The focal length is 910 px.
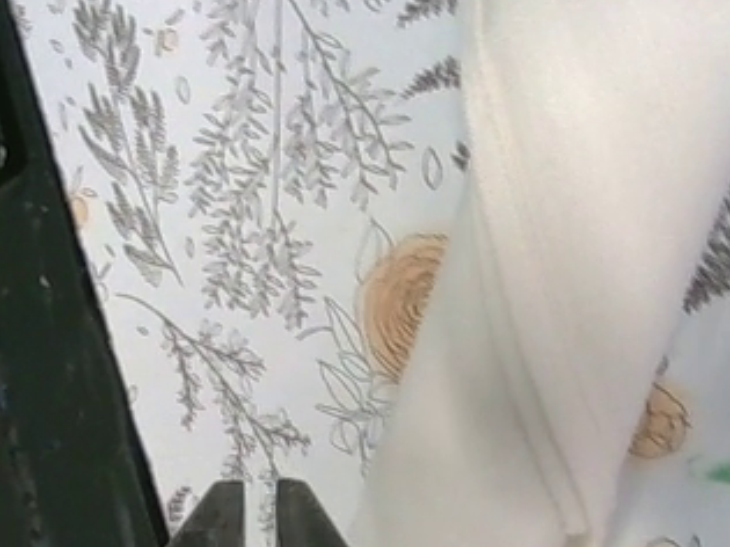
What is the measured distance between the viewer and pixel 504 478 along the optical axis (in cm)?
18.5

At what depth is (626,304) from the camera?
17.8cm

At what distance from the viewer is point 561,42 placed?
0.178 metres

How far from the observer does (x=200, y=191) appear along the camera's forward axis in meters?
0.275

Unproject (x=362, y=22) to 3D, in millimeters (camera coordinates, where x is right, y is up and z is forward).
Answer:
(-1, 64, 244)

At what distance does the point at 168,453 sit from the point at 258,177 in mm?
92

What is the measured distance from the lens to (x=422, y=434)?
0.195 m

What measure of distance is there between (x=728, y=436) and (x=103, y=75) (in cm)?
21.6

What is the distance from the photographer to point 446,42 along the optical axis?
0.231 metres

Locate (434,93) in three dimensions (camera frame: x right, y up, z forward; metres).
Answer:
(0.016, 0.043, 0.233)

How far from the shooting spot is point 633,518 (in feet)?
0.668

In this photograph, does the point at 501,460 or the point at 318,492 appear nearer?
the point at 501,460

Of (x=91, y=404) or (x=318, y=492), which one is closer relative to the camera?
(x=318, y=492)

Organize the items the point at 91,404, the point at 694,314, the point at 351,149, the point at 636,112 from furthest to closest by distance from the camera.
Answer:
the point at 91,404
the point at 351,149
the point at 694,314
the point at 636,112

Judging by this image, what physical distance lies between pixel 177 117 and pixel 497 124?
0.127 meters

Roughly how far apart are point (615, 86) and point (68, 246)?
0.666ft

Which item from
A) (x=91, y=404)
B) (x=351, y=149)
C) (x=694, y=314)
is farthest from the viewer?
(x=91, y=404)

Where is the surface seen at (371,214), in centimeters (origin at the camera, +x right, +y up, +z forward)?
(0.1, 1.5, 24.2)

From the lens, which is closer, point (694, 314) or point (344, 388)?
point (694, 314)

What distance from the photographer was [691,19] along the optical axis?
17.1 cm

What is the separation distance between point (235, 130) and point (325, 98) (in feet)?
0.107

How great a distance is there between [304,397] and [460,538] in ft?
0.254

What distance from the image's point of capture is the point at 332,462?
0.812 feet
